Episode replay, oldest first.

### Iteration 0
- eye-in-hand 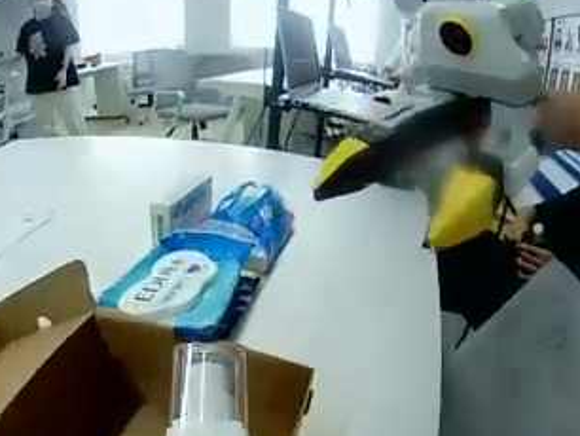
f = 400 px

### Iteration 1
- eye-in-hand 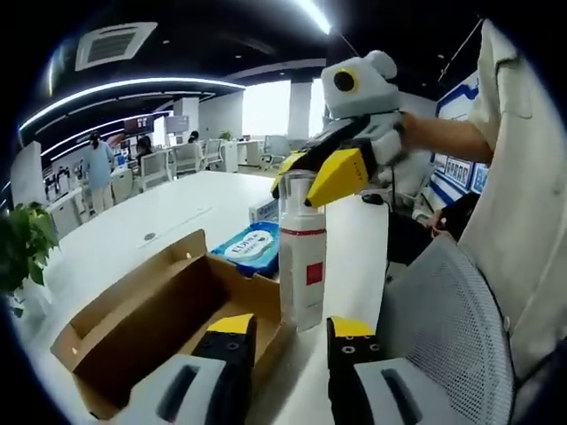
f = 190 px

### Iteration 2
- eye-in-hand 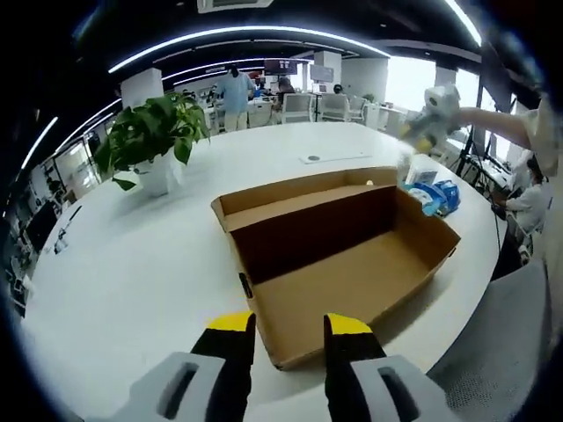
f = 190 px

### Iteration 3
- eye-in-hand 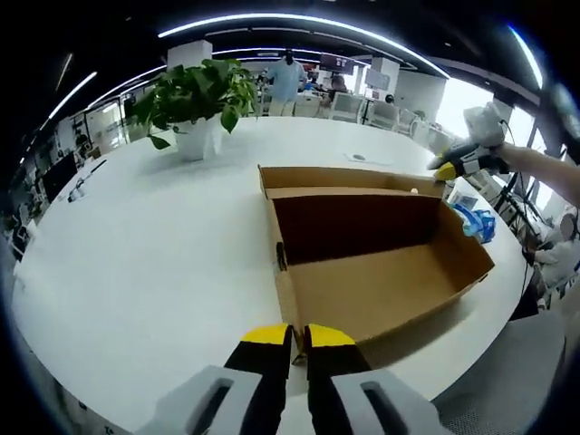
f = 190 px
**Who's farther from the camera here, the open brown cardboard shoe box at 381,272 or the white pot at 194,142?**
The farther one is the white pot.

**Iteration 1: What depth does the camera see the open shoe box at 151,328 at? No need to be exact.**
165 mm, roughly.

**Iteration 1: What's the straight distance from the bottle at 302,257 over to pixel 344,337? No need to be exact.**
Looks like 57 mm.

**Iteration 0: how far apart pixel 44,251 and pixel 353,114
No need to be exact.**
About 718 mm apart.

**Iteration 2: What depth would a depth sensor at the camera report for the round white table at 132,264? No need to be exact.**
Roughly 270 mm from the viewpoint.

